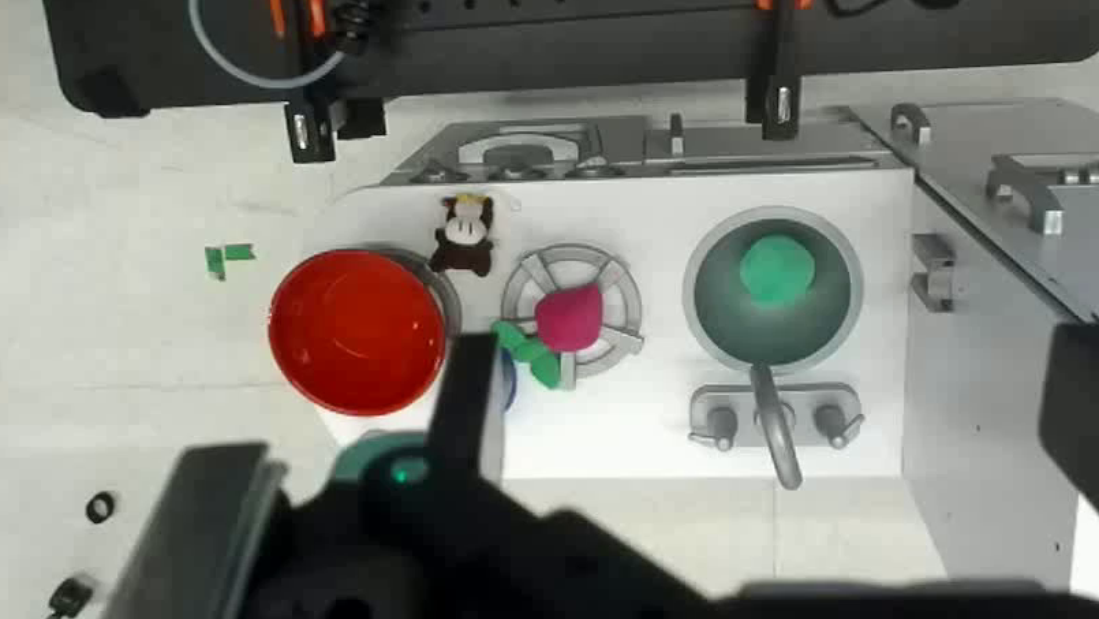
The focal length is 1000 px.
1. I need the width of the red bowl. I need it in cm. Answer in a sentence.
I'd say 15.7 cm.
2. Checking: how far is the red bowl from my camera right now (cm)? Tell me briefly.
Estimated at 93.9 cm.
